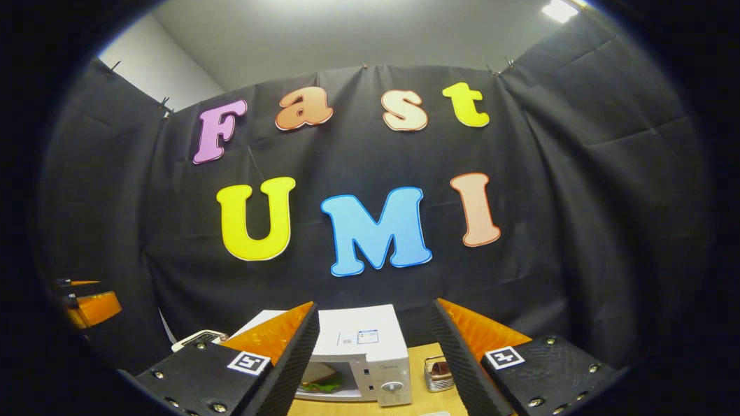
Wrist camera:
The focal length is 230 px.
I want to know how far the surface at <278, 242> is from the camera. 27.5 inches
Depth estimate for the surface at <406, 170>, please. 31.1 inches
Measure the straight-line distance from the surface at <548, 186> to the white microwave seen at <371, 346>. 36.3 inches
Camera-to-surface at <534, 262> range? 28.0 inches
